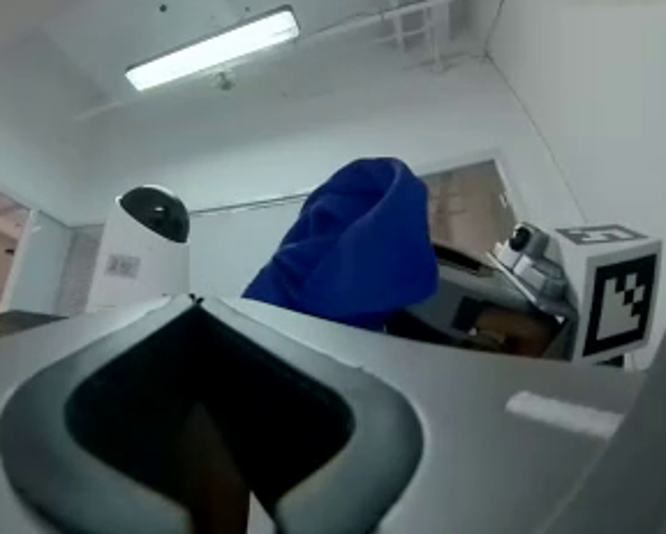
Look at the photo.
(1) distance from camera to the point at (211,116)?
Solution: The point at (211,116) has a depth from the camera of 286.6 cm.
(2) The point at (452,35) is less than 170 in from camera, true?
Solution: Yes.
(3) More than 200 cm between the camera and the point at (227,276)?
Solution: Yes.
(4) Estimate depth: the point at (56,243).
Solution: The point at (56,243) is at a depth of 253.8 cm.
